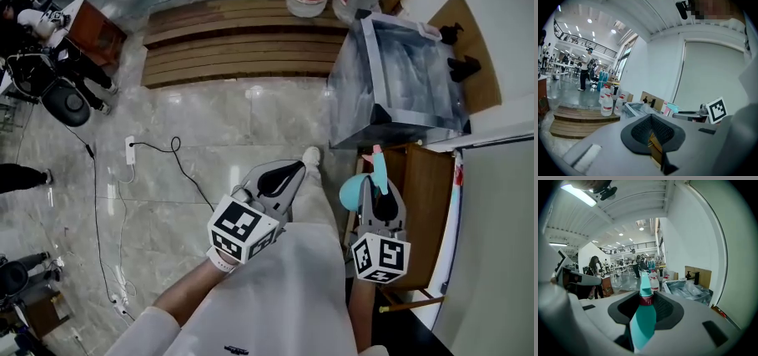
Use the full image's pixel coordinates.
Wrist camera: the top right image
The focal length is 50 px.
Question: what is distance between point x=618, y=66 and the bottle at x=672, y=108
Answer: About 5.64 m.

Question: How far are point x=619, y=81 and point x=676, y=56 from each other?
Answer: About 2.85 m.

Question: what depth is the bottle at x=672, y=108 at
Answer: About 0.21 m.

